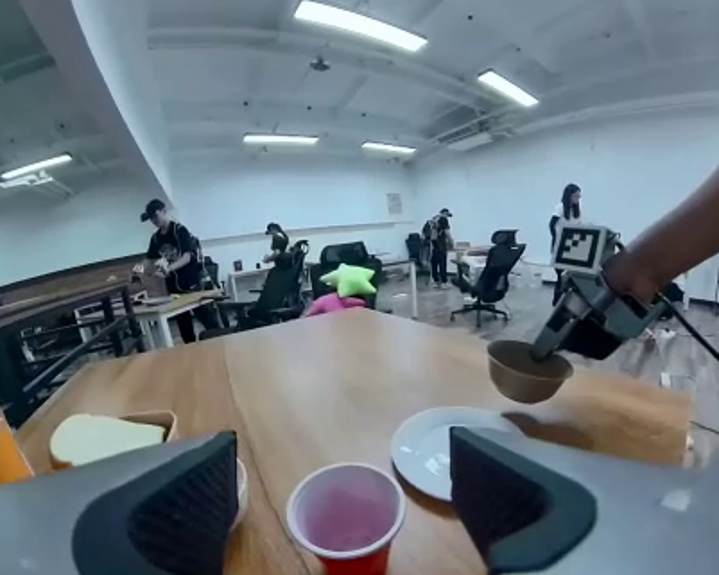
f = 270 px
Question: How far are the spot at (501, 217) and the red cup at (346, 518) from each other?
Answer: Approximately 19.4 ft

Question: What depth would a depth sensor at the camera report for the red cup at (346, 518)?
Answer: Approximately 0.6 ft

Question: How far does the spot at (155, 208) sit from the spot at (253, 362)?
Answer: Approximately 8.0 ft

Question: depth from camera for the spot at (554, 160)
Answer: Approximately 13.2 ft

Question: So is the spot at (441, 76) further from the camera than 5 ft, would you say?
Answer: Yes

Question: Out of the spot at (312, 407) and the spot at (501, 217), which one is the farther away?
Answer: The spot at (501, 217)

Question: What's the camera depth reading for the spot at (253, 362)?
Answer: Approximately 2.0 ft

